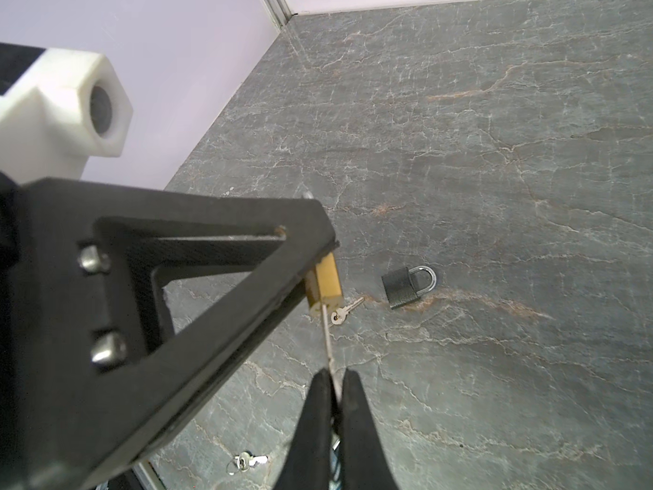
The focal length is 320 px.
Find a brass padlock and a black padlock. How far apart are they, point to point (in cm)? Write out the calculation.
Brass padlock: pixel (326, 285), depth ≈ 9.9 cm
Black padlock: pixel (407, 287), depth ≈ 30.6 cm
Offset across the image ≈ 8.8 cm
Depth offset = 30.6 - 9.9 = 20.7 cm
Total distance = √(offset across the image² + depth offset²) = √(8.8² + 20.7²) = 22.5 cm
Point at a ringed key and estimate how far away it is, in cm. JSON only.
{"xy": [250, 461], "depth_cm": 29.8}
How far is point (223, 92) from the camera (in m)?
0.690
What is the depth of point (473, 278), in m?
0.299
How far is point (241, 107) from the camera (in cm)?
61.3
